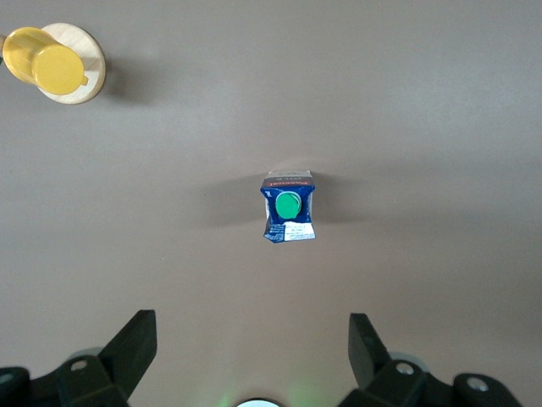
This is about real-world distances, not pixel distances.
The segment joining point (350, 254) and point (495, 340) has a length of 36 centimeters.
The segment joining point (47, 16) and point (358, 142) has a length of 58 centimeters.
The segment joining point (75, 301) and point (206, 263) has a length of 29 centimeters.
